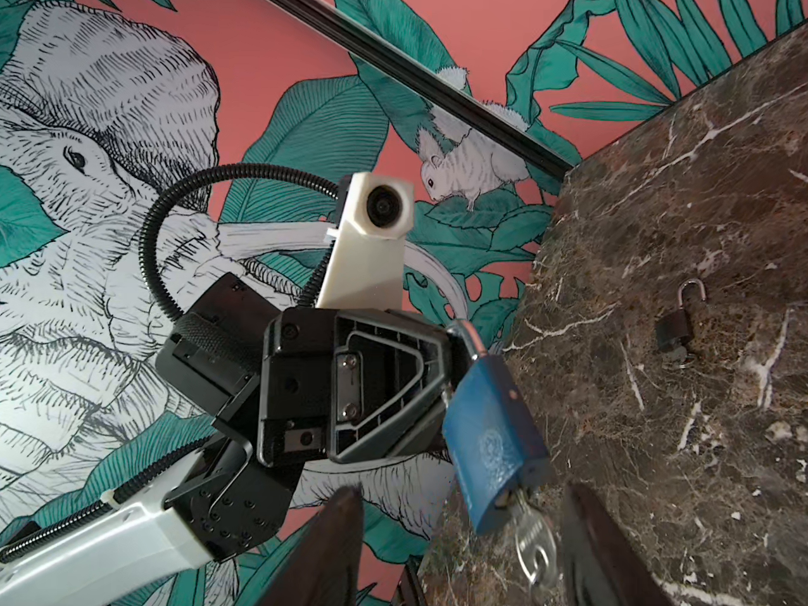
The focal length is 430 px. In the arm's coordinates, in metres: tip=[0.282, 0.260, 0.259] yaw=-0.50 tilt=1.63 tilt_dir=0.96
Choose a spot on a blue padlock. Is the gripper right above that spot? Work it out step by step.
Blue padlock: pixel (489, 433)
Where the gripper would land: below the image
Gap right in the image ~ 0.000 m
Gap up in the image ~ 0.030 m
Image right, in the arm's axes = (cos(yaw), sin(yaw)) = (cos(-0.50), sin(-0.50)) = (0.878, -0.479)
Image up, in the arm's axes = (-sin(yaw), cos(yaw)) = (0.479, 0.878)
Move = gap right * image right + gap up * image up = 0.000 * (0.878, -0.479) + 0.030 * (0.479, 0.878) = (0.014, 0.026) m
New position = tip + move = (0.282, 0.260) + (0.014, 0.026) = (0.296, 0.286) m
Distance to move = sqrt(0.014**2 + 0.026**2) = 0.030 m
Lined up (within 0.02 m)? 0.030 >= 0.02, so no
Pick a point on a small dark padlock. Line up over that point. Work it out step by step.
Small dark padlock: pixel (675, 328)
Where the gripper would land: below the image
Gap right in the image ~ 0.015 m
Gap up in the image ~ 0.271 m
Image right, in the arm's axes = (cos(yaw), sin(yaw)) = (cos(-0.50), sin(-0.50)) = (0.878, -0.479)
Image up, in the arm's axes = (-sin(yaw), cos(yaw)) = (0.479, 0.878)
Move = gap right * image right + gap up * image up = 0.015 * (0.878, -0.479) + 0.271 * (0.479, 0.878) = (0.143, 0.231) m
New position = tip + move = (0.282, 0.260) + (0.143, 0.231) = (0.425, 0.491) m
Distance to move = sqrt(0.143**2 + 0.231**2) = 0.272 m
Already lined up (within 0.02 m)? 0.272 >= 0.02, so no
